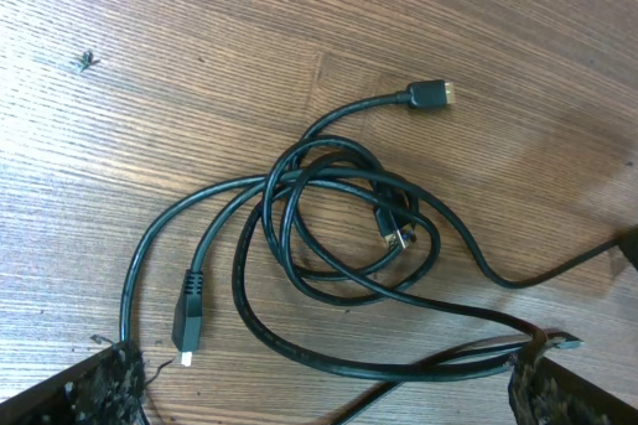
does the gripper need to shift left to line up with the plug at [187, 317]
Answer:
yes
How far ahead along the tool axis is the plug at [187, 317] from the TCP?
Answer:
0.103 metres or so.
